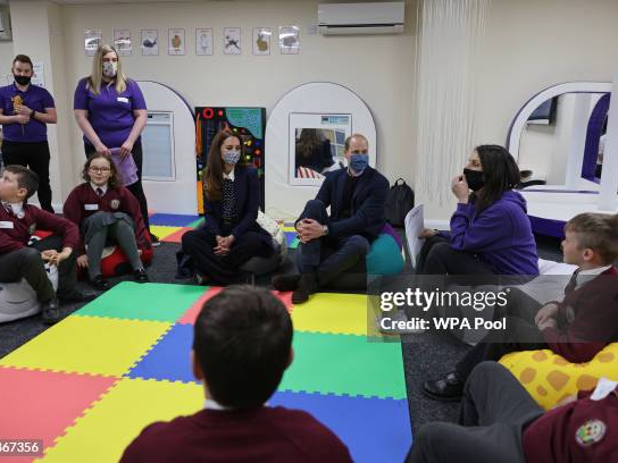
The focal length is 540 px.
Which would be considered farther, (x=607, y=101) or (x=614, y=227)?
(x=607, y=101)

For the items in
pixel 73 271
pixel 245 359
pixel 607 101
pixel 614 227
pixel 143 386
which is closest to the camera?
pixel 245 359

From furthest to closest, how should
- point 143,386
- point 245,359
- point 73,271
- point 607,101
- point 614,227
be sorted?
point 607,101
point 73,271
point 143,386
point 614,227
point 245,359

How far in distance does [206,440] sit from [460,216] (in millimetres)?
2431

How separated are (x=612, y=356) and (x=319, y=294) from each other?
6.51 ft

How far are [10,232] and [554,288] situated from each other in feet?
9.98

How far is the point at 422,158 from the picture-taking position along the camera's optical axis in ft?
18.2

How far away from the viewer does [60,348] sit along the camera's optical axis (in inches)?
112

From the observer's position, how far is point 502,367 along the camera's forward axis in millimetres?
1810

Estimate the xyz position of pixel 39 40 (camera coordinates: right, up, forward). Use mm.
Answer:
(-2942, 2087, 5905)

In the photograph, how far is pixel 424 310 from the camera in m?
3.31

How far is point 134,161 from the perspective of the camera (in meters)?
4.66

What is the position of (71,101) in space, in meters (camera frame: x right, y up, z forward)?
(-2.77, 1.52, 6.31)

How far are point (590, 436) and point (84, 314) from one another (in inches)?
113

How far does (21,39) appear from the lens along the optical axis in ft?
19.5

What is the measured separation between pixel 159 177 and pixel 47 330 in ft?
11.4

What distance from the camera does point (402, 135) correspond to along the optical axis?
587 centimetres

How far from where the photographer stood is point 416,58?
556 centimetres

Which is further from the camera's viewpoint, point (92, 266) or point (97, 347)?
point (92, 266)

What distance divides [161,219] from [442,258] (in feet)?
12.8

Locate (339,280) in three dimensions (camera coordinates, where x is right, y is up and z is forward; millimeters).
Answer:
(207, -340, 3744)

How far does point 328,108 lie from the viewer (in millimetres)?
5846
